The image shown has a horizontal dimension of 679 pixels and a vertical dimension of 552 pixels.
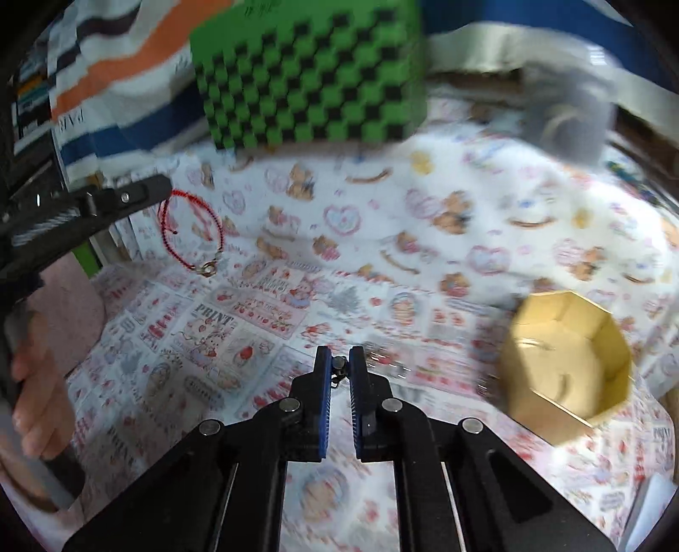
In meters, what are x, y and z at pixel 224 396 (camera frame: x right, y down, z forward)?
(-0.088, 0.085, 0.174)

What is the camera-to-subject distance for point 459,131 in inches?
6.27

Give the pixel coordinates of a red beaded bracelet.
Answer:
[191,232]

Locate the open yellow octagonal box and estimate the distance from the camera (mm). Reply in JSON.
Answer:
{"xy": [531, 344], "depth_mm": 175}

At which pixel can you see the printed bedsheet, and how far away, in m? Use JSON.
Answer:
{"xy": [297, 263], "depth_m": 0.285}

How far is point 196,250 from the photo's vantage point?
0.348 metres

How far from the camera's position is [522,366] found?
0.132 m

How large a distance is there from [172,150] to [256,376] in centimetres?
35.6

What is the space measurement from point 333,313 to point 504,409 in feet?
0.540

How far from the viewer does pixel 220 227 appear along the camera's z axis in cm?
30.1

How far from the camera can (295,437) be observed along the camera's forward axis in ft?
0.229

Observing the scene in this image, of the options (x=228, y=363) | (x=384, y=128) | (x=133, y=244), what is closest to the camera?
(x=384, y=128)

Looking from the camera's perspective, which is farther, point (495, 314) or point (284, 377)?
point (495, 314)

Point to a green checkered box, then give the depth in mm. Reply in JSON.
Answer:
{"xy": [310, 72], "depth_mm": 125}

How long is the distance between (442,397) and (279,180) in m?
0.227

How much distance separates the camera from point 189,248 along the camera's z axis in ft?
1.183

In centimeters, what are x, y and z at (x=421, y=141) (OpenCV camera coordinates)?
(5.7, -10.1, 15.4)

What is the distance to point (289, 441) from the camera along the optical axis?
6.8 centimetres

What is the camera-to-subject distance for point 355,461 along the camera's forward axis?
0.446ft

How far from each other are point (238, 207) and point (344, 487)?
0.925ft

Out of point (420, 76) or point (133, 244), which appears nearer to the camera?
point (420, 76)
